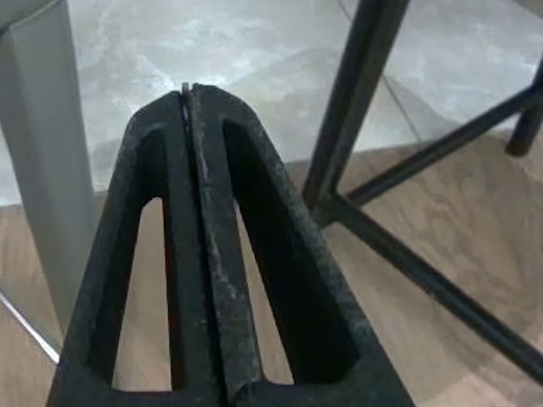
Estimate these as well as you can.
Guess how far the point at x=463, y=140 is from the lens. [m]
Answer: 1.075 metres.
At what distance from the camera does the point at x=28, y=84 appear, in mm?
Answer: About 568 millimetres from the camera.
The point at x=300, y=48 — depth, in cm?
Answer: Close to 138.7 centimetres.
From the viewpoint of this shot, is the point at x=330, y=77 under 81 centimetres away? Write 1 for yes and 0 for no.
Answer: 0
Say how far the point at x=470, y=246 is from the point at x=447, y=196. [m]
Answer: Somewhere around 0.083 metres.
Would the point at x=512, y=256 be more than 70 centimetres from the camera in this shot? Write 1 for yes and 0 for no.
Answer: 1
